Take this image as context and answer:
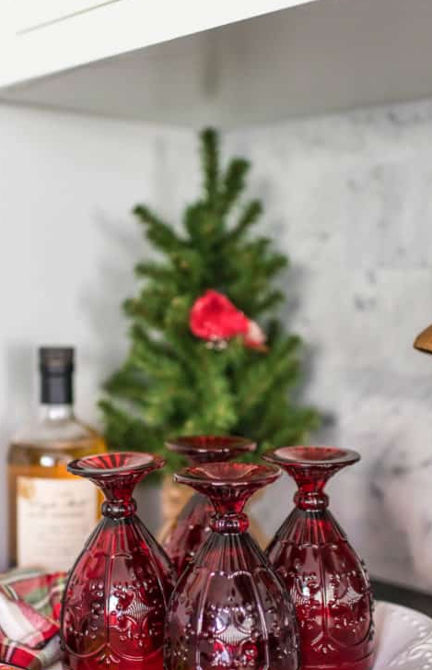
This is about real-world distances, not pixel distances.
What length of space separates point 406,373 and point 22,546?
1.50ft

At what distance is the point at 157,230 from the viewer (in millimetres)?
1117

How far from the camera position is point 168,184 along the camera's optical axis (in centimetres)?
127

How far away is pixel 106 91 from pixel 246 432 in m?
0.40

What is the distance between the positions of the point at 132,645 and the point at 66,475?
31 cm

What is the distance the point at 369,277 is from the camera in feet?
3.61

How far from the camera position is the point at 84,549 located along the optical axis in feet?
2.48

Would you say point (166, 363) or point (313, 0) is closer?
point (313, 0)

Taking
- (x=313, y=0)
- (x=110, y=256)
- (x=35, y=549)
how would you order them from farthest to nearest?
(x=110, y=256) > (x=35, y=549) > (x=313, y=0)

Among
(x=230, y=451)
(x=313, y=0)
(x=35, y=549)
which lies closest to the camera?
(x=313, y=0)

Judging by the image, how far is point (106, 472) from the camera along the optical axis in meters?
0.72

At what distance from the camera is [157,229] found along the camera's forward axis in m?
1.12

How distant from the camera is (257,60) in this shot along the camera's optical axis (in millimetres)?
875

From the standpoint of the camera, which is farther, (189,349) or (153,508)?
(153,508)

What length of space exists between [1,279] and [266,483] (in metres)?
0.53

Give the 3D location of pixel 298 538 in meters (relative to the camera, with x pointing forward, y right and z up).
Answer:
(0.77, 0.07, -0.16)

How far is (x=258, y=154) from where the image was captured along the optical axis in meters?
1.22

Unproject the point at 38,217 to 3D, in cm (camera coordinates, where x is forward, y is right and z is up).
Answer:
(111, -21, 14)

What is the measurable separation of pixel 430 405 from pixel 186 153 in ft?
1.56

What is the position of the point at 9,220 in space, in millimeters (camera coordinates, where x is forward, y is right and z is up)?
(1086, -234, 129)

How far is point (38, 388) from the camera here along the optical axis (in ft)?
3.66

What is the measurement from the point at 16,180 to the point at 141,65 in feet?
0.88

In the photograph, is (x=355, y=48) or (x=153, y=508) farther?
(x=153, y=508)
